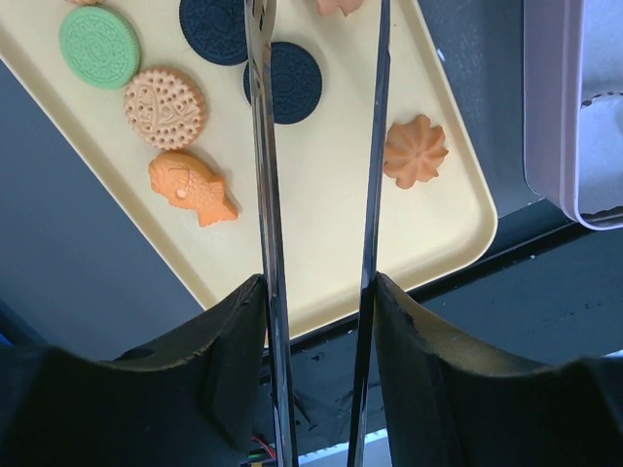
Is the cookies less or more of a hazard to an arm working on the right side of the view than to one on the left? less
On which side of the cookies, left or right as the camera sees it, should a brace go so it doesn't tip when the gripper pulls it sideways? right
